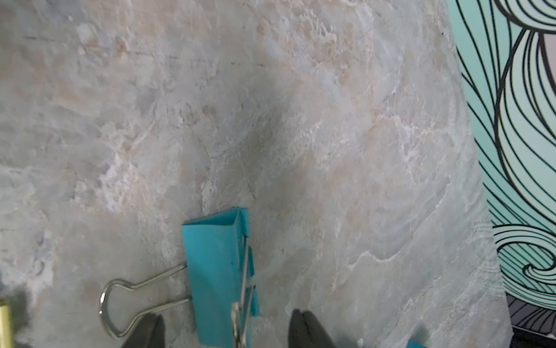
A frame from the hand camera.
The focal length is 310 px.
1. depth from camera for the surface at (324, 237)
Give it in cm. A rough figure will do.
Roughly 20 centimetres.
2. Can you measure the surface at (171, 48) to the surface at (496, 60)? Give it in cm. A rough figure will do.
Roughly 33 centimetres.
3. From the viewpoint of this shot, is the surface at (171, 48) under 20 centimetres away?
Yes.
4. Depth to the surface at (39, 340), please. Give it in cm. A rough figure will do.
The depth is 9 centimetres.
5. whats closer to the camera the surface at (60, 29) or the surface at (547, 52)
The surface at (60, 29) is closest.
6. How far does the camera sit from the surface at (496, 60)? Give it in cm. A rough figure will do.
It's 34 centimetres away.
7. i need the depth for the surface at (530, 14)
Give it in cm. A rough figure will do.
Close to 32 centimetres.
